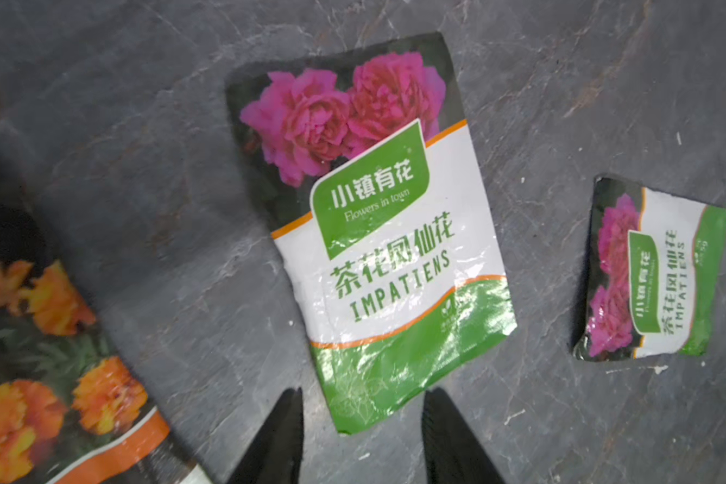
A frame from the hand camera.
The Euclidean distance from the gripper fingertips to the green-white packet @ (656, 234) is 25 cm.
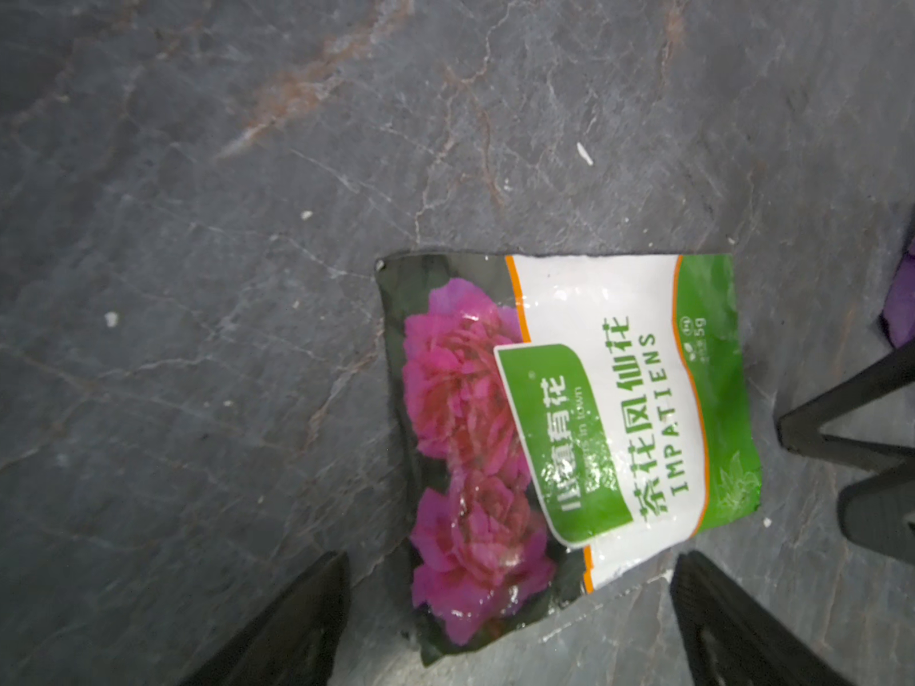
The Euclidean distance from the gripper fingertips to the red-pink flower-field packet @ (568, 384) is 5 cm.
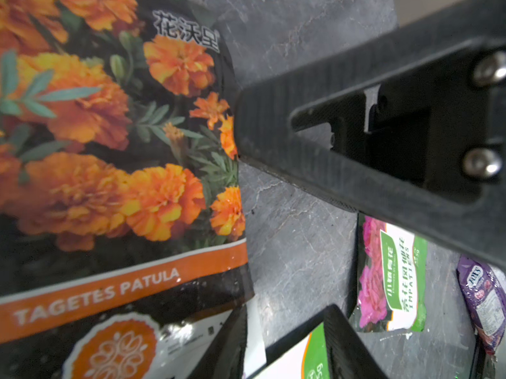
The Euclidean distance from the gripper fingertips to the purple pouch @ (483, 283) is 43 cm.
